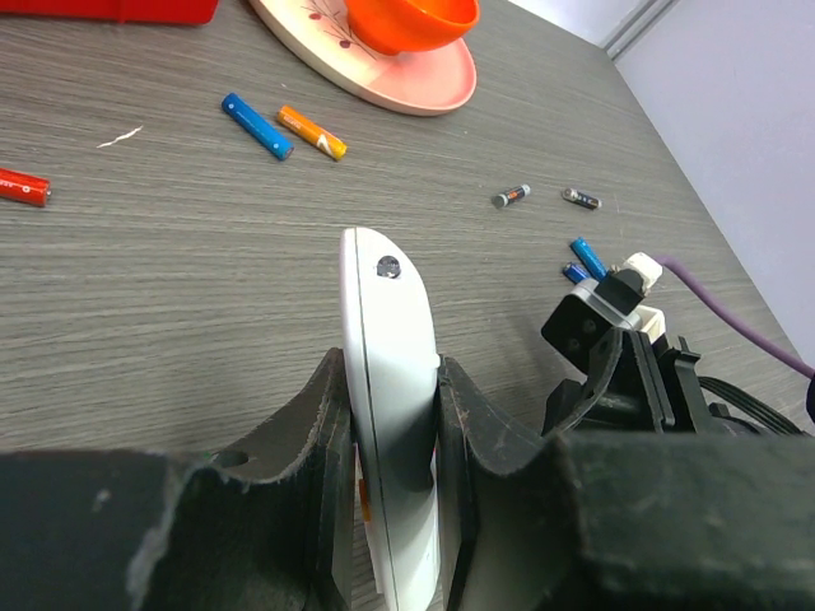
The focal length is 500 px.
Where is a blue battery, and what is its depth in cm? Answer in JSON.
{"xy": [233, 105], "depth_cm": 26.3}
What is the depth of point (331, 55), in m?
0.327
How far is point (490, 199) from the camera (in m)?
0.369
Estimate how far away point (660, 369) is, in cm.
22.1
